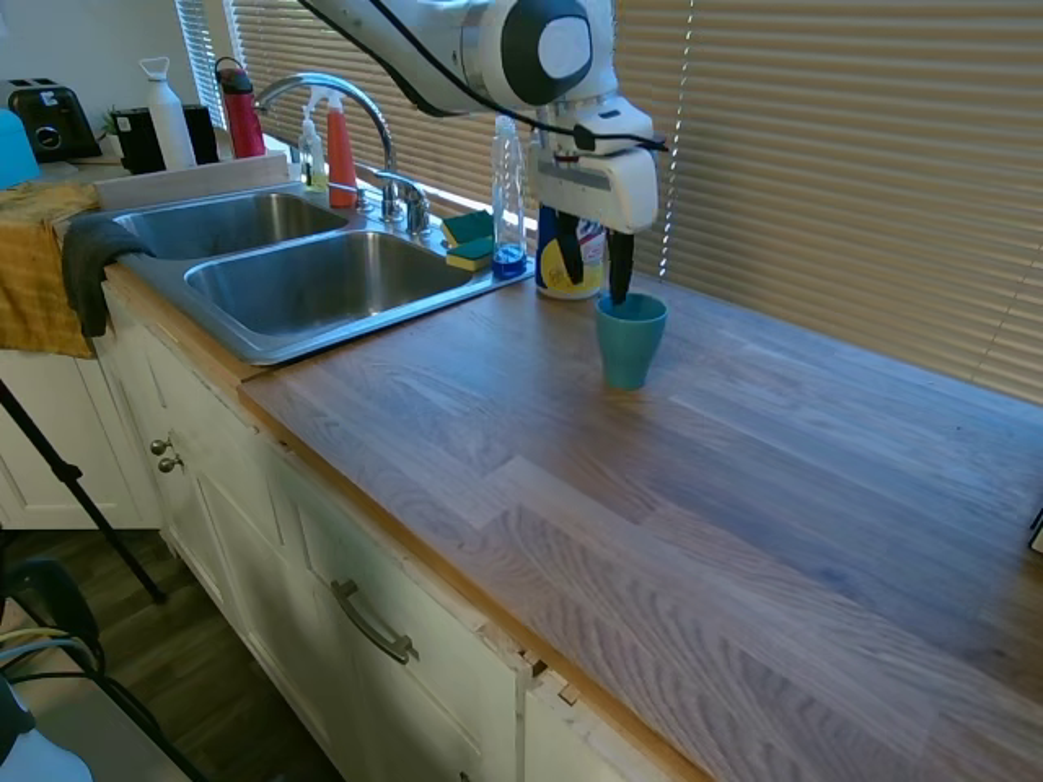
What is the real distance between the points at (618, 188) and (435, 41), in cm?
20.6
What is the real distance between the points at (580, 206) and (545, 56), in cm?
18.4
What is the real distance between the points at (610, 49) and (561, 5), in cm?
9.9
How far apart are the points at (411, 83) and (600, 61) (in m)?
0.177
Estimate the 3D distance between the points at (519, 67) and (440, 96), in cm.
10.0
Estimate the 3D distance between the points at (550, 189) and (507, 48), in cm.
22.8
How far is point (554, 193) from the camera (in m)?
0.723
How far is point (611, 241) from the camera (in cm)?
67.2
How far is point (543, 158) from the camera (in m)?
0.721
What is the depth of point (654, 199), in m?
0.618
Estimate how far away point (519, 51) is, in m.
0.513
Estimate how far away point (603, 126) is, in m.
0.589
